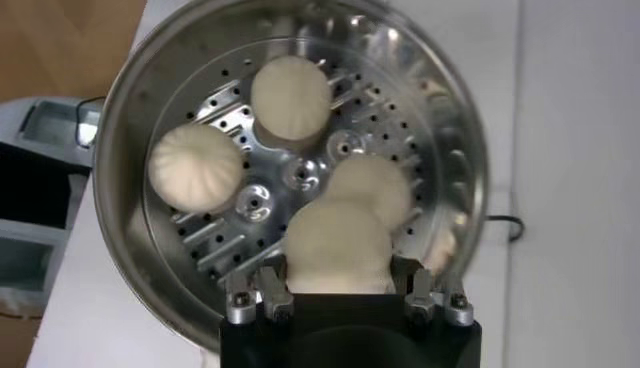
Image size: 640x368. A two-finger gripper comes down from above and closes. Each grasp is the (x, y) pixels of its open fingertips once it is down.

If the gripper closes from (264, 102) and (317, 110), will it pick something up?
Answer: No

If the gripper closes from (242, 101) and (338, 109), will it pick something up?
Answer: Yes

